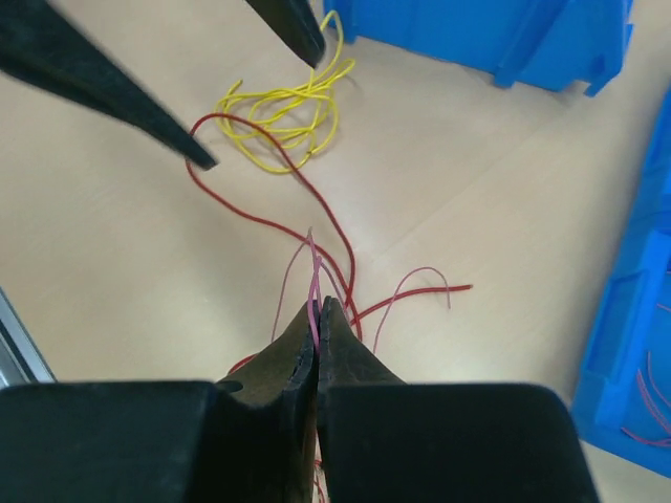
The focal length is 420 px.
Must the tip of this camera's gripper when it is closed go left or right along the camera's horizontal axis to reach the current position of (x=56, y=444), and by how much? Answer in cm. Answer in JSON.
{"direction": "left", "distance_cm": 1.6}

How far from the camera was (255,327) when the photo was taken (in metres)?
0.312

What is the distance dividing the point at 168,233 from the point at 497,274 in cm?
25.8

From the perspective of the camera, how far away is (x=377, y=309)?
12.28 inches

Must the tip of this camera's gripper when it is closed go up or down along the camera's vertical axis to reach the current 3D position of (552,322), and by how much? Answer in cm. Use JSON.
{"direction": "down", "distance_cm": 3.1}

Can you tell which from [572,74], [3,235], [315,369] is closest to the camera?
[315,369]

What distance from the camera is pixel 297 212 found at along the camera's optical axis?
328 mm

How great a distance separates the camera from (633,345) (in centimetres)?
24.9

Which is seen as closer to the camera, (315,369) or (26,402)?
(26,402)

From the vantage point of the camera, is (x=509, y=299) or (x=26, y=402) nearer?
(x=26, y=402)

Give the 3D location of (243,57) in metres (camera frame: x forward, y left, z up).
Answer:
(0.354, 0.081, 0.170)

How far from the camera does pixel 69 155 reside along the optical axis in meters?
0.343

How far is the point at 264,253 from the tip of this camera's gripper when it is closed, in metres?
0.182

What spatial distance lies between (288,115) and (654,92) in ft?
0.989

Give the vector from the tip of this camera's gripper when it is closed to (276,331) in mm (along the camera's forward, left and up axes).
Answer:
(162, 41, -39)

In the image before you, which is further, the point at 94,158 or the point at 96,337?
the point at 94,158

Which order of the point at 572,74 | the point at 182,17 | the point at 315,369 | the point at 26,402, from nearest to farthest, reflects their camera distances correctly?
the point at 26,402 < the point at 315,369 < the point at 572,74 < the point at 182,17

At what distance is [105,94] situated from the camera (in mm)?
108

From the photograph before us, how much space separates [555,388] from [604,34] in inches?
9.47

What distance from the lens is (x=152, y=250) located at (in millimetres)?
326

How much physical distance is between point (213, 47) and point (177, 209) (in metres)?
0.147

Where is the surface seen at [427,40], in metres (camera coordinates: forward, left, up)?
(0.328, -0.072, 0.170)

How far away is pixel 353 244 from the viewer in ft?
1.055

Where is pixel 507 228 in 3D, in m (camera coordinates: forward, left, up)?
(0.320, -0.132, 0.020)

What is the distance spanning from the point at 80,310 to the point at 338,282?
20.2 cm

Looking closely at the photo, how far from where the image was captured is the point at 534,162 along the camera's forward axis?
32.9cm

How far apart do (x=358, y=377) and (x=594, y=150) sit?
0.340 m
